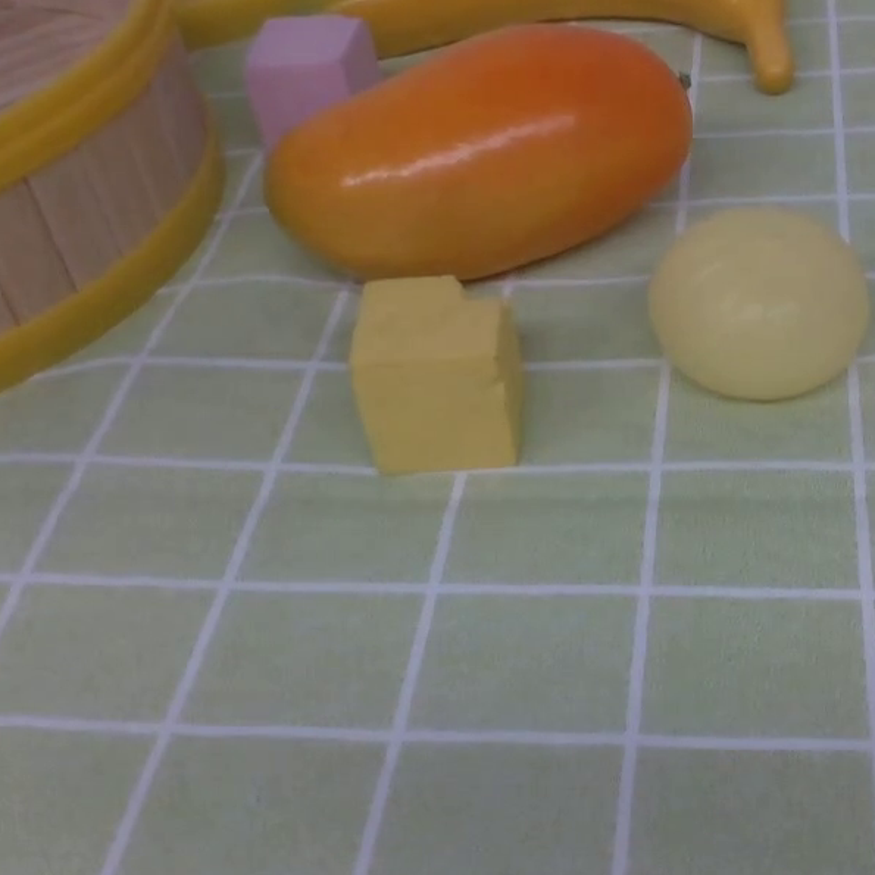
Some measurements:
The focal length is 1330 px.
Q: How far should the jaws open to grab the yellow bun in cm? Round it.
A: About 5 cm.
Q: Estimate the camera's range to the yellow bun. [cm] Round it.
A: Roughly 32 cm.
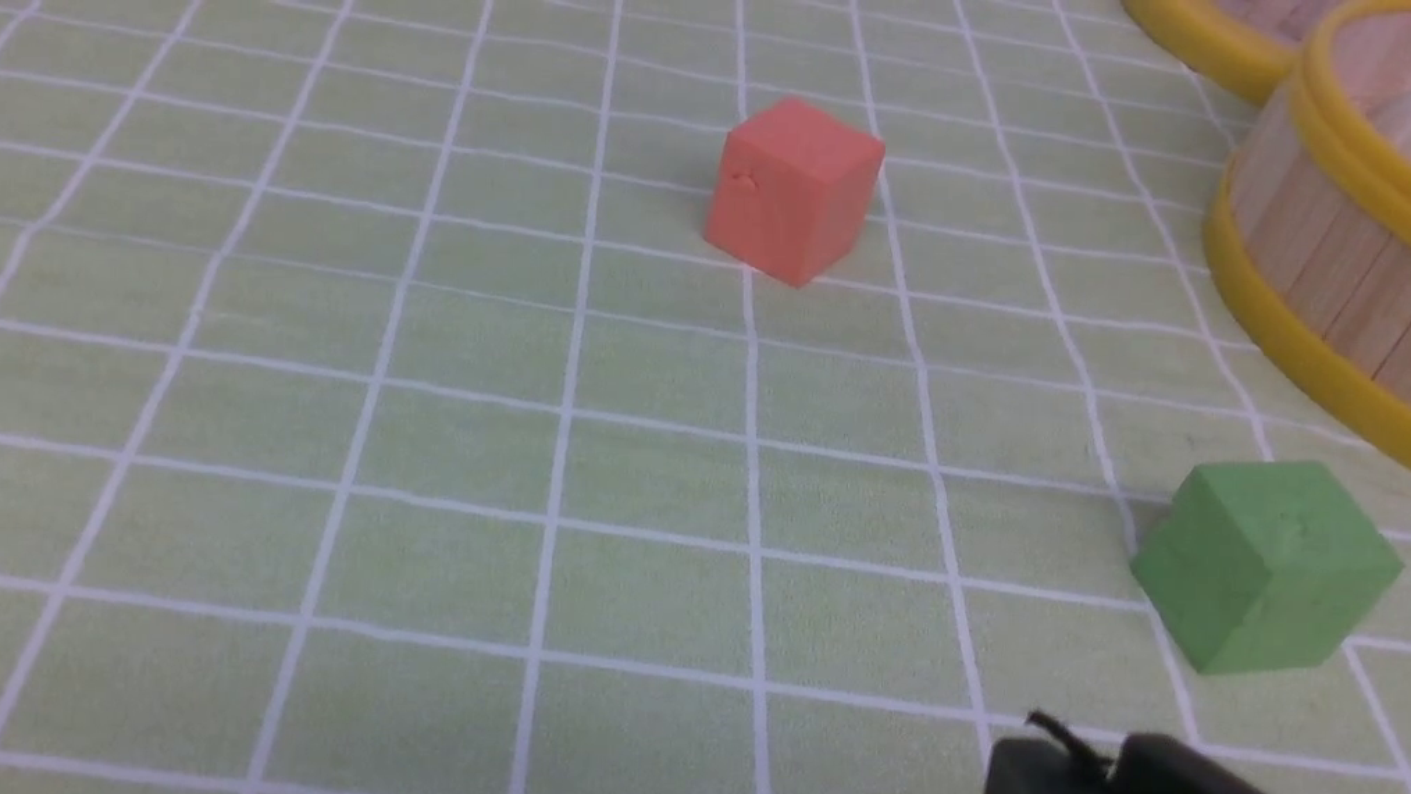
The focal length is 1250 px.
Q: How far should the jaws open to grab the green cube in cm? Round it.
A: About 5 cm.
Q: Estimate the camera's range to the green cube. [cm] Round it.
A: Roughly 27 cm.
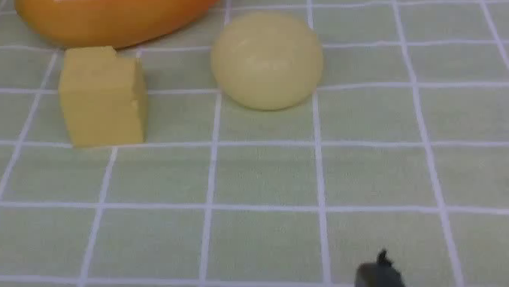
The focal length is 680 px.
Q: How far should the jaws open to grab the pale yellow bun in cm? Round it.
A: About 5 cm.
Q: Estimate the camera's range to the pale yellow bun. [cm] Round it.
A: Roughly 32 cm.
